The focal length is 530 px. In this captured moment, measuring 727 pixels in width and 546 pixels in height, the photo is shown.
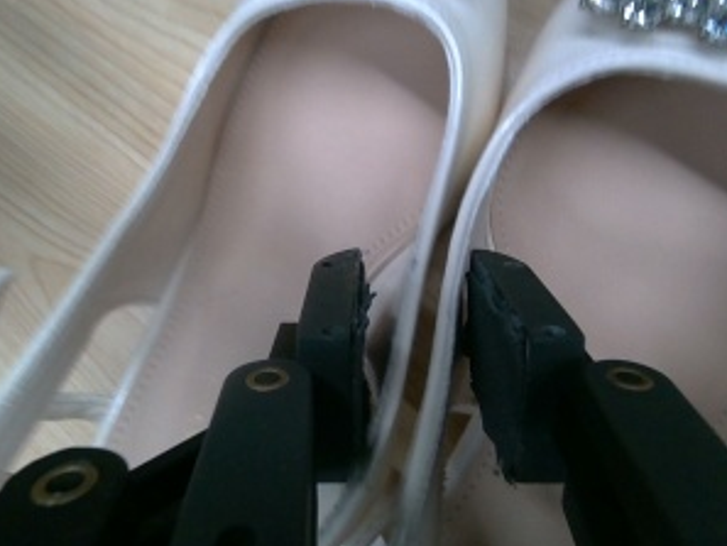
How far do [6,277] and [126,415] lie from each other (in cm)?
7.0

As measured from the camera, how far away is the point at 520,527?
0.138 meters

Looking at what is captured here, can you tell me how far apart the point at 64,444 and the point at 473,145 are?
0.551 ft

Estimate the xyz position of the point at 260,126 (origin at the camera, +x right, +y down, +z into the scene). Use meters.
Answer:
(-0.032, -0.045, 0.164)

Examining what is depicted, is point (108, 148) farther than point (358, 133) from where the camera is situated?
Yes

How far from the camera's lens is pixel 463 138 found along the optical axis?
4.17 inches

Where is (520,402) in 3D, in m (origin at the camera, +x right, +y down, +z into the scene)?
(0.022, 0.018, 0.075)

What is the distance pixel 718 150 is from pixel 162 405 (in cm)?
17.3

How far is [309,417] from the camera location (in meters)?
0.064

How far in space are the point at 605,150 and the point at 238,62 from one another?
0.361ft

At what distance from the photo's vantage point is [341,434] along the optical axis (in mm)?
76

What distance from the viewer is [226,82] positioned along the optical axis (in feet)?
0.536

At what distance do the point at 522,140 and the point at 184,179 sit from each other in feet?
0.322

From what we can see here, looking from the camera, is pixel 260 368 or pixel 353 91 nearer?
pixel 260 368

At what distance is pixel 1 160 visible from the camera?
0.642ft

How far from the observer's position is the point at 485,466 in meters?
0.135

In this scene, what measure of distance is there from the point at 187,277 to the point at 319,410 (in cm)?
10.8

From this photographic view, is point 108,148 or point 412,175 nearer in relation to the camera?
point 412,175

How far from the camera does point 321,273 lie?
9.6cm

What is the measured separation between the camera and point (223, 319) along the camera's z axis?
6.55 inches

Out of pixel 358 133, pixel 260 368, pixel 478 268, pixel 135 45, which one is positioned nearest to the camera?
pixel 260 368

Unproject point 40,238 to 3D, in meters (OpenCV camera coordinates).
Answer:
(-0.114, -0.012, 0.189)

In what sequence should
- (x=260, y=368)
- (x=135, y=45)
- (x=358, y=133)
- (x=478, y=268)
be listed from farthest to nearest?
(x=135, y=45) > (x=358, y=133) > (x=478, y=268) > (x=260, y=368)
